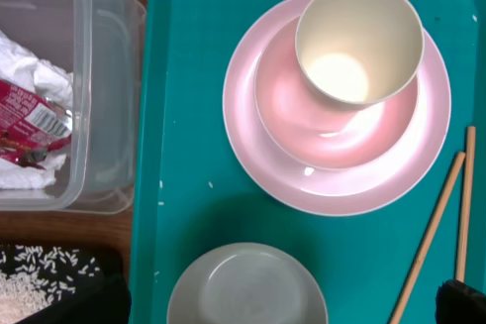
Would moving the gripper 3 inches in its pointing direction leave it still before the red sauce packet? Write 1 for yes and 0 for no.
1
Compute the distance along the gripper's forward axis from the finger tips to the white napkin @ 10,62. Report lengths in inches. Digits only.
7.6
In camera terms, does the TCP go up or down to point at the white napkin @ 10,62?
up
Is the gripper to the left of the white napkin @ 10,62 in the image? Write 1 for yes and 0 for no.
0
